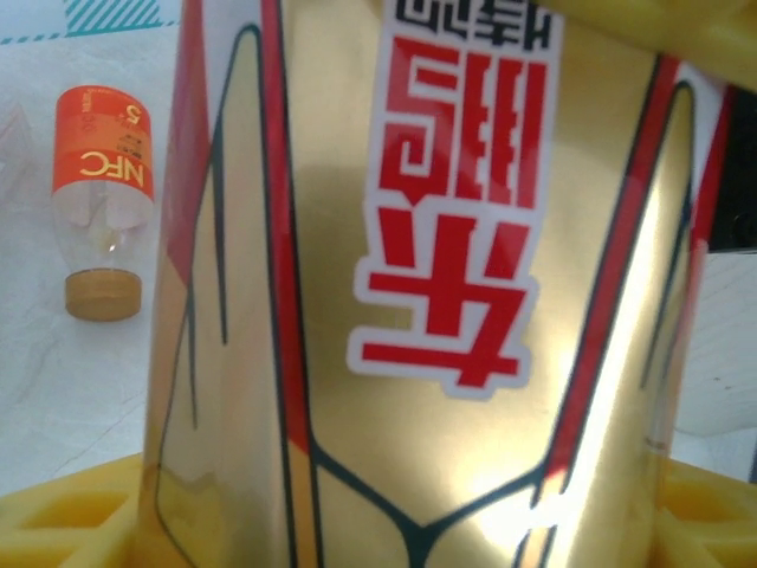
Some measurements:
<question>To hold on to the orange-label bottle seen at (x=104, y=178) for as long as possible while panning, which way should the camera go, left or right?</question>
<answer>left</answer>
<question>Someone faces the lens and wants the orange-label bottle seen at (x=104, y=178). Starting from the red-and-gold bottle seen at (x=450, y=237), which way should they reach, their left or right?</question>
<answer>right</answer>
